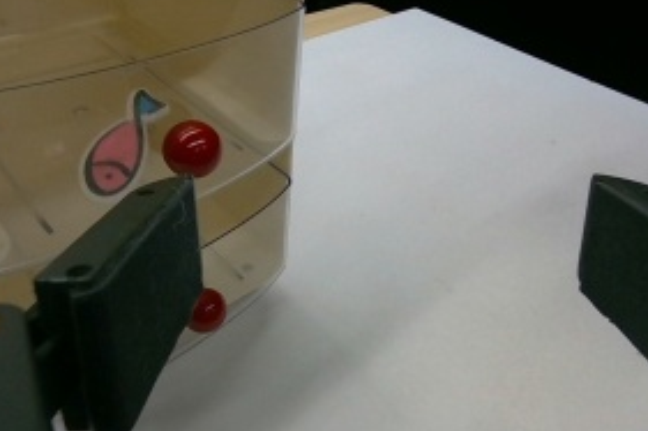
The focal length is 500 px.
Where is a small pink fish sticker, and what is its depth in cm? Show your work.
Location: (118, 150)
Opposite edges: (95, 192), (152, 97)
Span in pixels = sqrt((152 - 95)^2 + (192 - 97)^2) = 111 px
Actual span: about 3.3 cm
Depth = focal length * actual span / span in pixels = 500 * 3.3 / 111 = 14.9 cm
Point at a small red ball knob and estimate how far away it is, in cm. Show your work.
Location: (192, 141)
Opposite edges: (164, 148), (220, 148)
Span in pixels = 220 - 164 = 56 px
Actual span: about 1.6 cm
Depth = focal length * actual span / span in pixels = 500 * 1.6 / 56 = 14.3 cm
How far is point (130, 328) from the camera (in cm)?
6.9
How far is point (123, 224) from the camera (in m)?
0.076
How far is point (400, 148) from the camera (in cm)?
40.8
